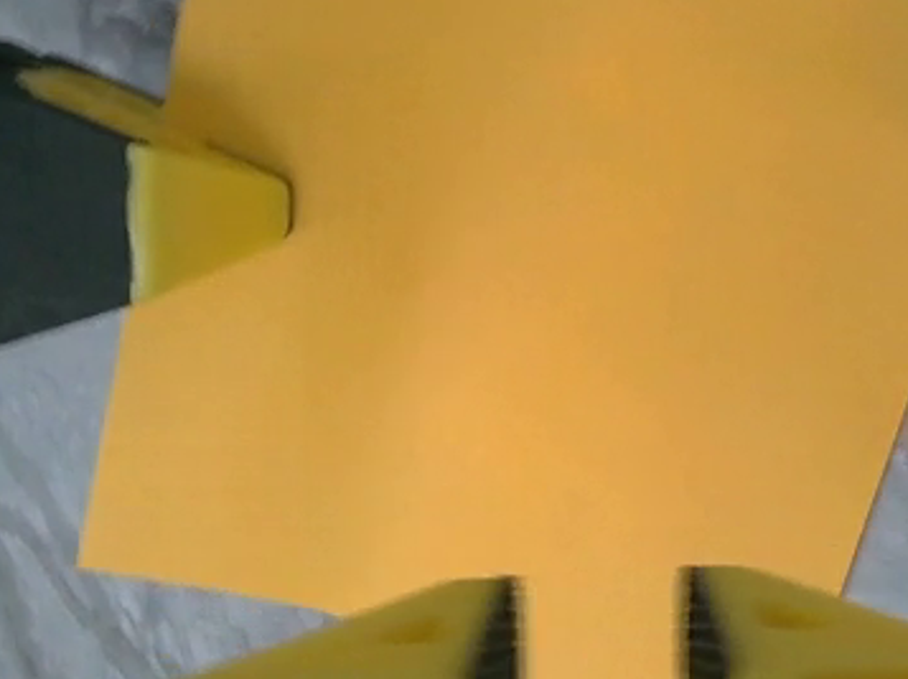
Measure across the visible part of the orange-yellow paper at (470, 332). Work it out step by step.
Physical size ≈ 16.4 cm
Edge pixels: (222, 273), (894, 435)
Size in the image = √((894 - 222)² + (435 - 273)²) = 691 px
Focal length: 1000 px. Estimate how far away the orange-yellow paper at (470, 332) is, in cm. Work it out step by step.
Depth = focal length · physical size / size in the image = 1000 · 16.4 / 691 = 23.7 cm
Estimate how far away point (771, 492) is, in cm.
21.2
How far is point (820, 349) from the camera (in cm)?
20.7
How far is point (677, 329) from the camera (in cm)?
22.4
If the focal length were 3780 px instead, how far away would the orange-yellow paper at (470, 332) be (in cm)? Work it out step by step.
Depth = focal length · physical size / size in the image = 3780 · 16.4 / 691 = 89.7 cm
